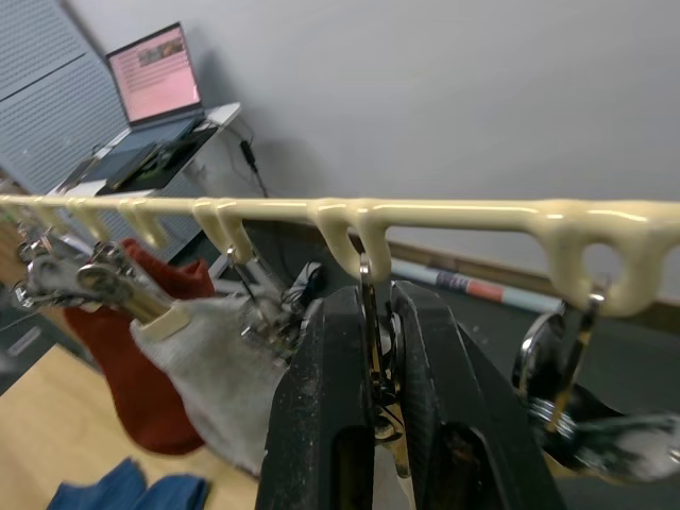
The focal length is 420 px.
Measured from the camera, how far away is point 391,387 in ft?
0.277

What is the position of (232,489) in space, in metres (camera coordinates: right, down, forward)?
(-0.103, 0.216, 0.384)

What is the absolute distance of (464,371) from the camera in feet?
0.218

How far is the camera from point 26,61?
4.444ft

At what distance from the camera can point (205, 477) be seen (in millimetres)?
397

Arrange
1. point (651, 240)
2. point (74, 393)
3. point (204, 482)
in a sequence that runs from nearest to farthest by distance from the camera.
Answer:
point (651, 240) → point (204, 482) → point (74, 393)

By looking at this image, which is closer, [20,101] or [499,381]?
[499,381]

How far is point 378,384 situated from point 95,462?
522 mm

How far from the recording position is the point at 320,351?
0.070m

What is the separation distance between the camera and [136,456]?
1.462ft

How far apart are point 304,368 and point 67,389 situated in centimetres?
65.1

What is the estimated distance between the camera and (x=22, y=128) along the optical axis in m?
1.389

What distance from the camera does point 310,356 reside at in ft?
0.230

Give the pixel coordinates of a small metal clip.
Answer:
[369, 320]

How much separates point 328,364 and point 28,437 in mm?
653

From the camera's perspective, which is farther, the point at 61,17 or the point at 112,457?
the point at 61,17

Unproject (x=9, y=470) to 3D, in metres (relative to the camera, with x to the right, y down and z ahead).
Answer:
(-0.406, 0.260, 0.502)

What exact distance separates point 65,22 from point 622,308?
1.861m
